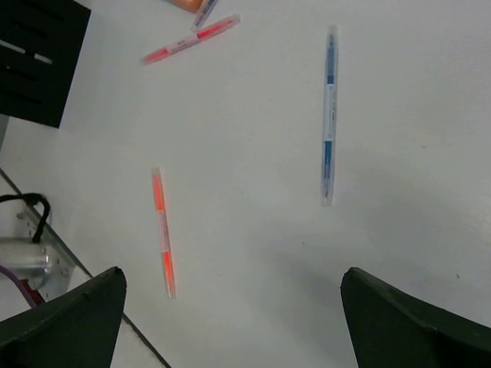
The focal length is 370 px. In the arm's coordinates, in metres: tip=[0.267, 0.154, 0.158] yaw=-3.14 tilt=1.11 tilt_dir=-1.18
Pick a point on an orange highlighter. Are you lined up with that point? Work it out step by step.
Orange highlighter: at (156, 176)
Where the gripper would land if lowered vertically: (372, 270)
Error right in the picture ≈ -0.248 m
Error up in the picture ≈ 0.110 m
Picture right, in the arm's axes = (cos(yaw), sin(yaw)) = (cos(-3.14), sin(-3.14)) = (-1.000, -0.002)
Picture up, in the arm's axes = (-sin(yaw), cos(yaw)) = (0.002, -1.000)
Move = error right · picture right + error up · picture up = -0.248 · (-1.000, -0.002) + 0.110 · (0.002, -1.000) = (0.248, -0.110) m
New position = tip + move = (0.267, 0.154) + (0.248, -0.110) = (0.515, 0.044) m
Distance to move = √(0.248² + (-0.110)²) = 0.271 m
Lined up (within 0.02 m)? 0.271 ≥ 0.02, so no
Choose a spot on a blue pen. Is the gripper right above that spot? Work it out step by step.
Blue pen: at (330, 93)
Where the gripper would land if lowered vertically: (372, 270)
Error right in the picture ≈ -0.026 m
Error up in the picture ≈ 0.147 m
Picture right, in the arm's axes = (cos(yaw), sin(yaw)) = (cos(-3.14), sin(-3.14)) = (-1.000, -0.002)
Picture up, in the arm's axes = (-sin(yaw), cos(yaw)) = (0.002, -1.000)
Move = error right · picture right + error up · picture up = -0.026 · (-1.000, -0.002) + 0.147 · (0.002, -1.000) = (0.026, -0.147) m
New position = tip + move = (0.267, 0.154) + (0.026, -0.147) = (0.293, 0.007) m
Distance to move = √(0.026² + (-0.147)²) = 0.149 m
Lined up (within 0.02 m)? 0.149 ≥ 0.02, so no
